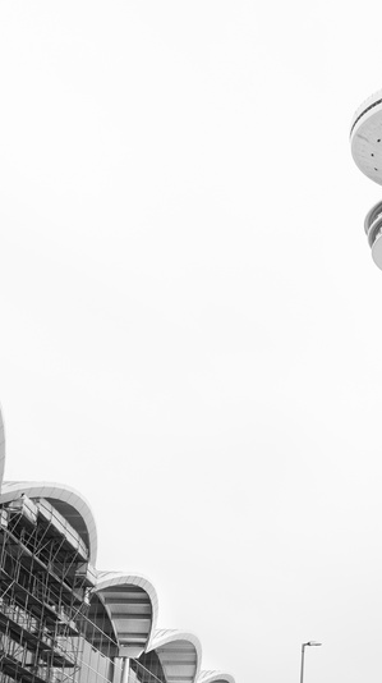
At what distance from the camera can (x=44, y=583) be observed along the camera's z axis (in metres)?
49.8

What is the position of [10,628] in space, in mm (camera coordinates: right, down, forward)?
(-7468, 11920, 46762)

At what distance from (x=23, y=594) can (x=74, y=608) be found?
7245mm

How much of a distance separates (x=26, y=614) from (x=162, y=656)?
24861 millimetres

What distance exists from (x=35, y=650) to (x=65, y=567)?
3895mm

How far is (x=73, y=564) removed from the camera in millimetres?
52507

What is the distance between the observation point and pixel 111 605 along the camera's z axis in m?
61.1

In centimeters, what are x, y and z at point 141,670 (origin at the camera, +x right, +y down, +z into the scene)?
(-295, 1969, 6715)

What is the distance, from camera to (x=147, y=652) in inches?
2684

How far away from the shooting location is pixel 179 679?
73.2 m

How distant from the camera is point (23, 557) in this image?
47596 mm

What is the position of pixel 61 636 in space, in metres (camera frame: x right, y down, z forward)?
(-6.07, 13.90, 53.02)

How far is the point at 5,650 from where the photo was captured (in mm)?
46587

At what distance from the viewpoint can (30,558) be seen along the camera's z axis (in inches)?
1896

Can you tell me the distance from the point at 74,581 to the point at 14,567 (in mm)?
8068

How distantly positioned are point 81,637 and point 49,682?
5.23 m

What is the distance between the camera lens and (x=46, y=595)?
1974 inches

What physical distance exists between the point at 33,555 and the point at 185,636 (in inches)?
1000
